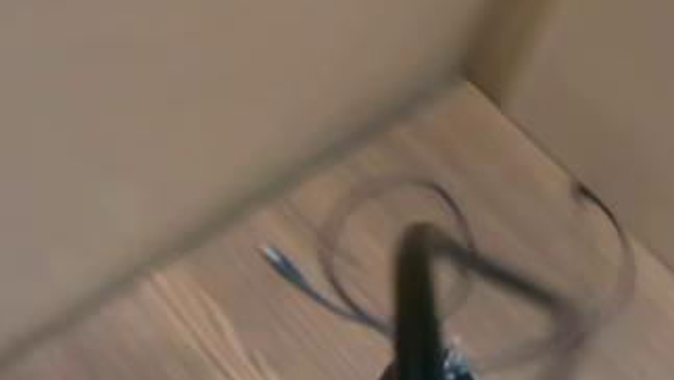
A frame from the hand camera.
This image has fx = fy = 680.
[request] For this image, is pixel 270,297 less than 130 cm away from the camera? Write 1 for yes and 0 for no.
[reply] 1
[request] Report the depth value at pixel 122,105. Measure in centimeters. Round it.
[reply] 47 cm
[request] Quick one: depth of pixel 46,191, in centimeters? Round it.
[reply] 48 cm
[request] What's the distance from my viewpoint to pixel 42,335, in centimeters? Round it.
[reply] 58 cm
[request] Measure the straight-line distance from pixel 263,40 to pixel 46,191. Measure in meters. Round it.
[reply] 0.18 m
